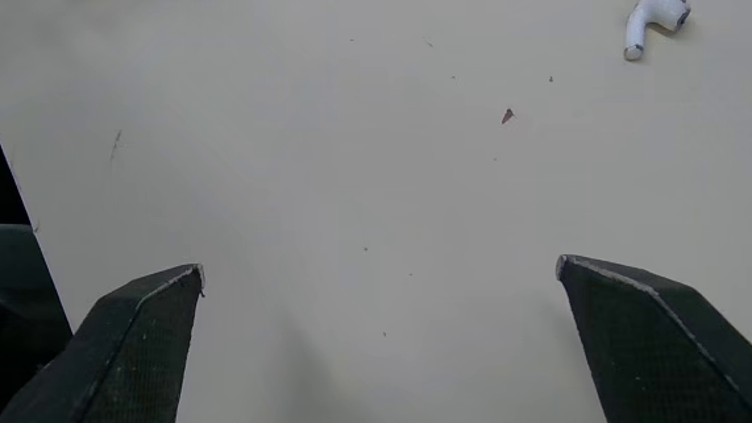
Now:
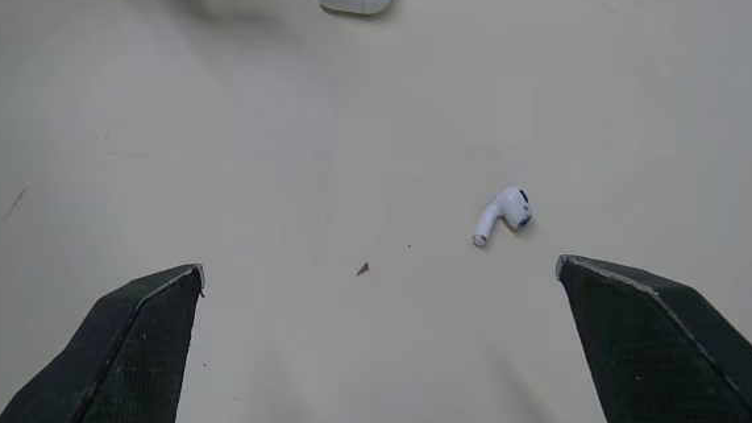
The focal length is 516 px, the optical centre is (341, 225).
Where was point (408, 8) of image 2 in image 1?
out of view
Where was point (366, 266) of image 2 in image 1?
[510, 112]
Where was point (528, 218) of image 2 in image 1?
[687, 13]
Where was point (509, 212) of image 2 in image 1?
[661, 12]
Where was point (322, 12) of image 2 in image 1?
out of view
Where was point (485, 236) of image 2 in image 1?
[640, 45]
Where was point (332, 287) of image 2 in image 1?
[479, 141]
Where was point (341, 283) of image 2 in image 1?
[488, 135]
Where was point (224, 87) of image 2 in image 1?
out of view
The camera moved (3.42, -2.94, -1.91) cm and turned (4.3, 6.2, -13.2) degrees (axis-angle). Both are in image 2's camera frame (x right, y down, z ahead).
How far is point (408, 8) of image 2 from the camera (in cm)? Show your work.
Same point in image 1: out of view, so can't triangulate
Estimated depth ≈ 30.1 cm
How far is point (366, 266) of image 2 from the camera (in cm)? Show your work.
Same point in image 1: (510, 112)
Lens distortion: small
Without the rotation = (510, 112) rotated by (-4.3, -6.2, 13.2) degrees = (465, 188)
Disparity in x = 465 − 366 = 99 px
Pixels from centre = 465 − 341 = 124 px
Depth = (focal length × move right − pixels from centre × move ahead) / disparity = (516 × 3.42 − 124 × (-1.91)) / 99 = (1764.72 − (-236.84)) / 99 = 2001.56 / 99 = 20.2 cm
